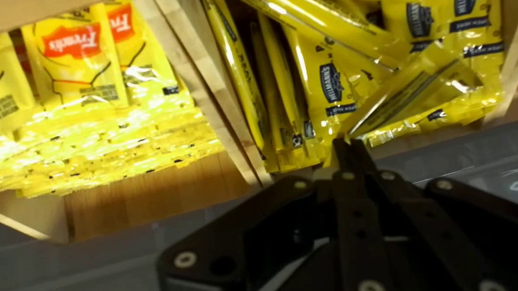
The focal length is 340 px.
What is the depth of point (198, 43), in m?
0.14
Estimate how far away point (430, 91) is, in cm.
14.3
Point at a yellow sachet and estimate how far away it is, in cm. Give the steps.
Position in the image: (68, 40)
Edge pixels: (33, 75), (116, 54)
Size in the image = sqrt((116 - 33)**2 + (75 - 54)**2) = 86 px
Actual size ~ 3.6 cm
Distance = focal length * actual size / size in the image = 340 * 3.6 / 86 = 14.2 cm
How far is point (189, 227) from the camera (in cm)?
26.0
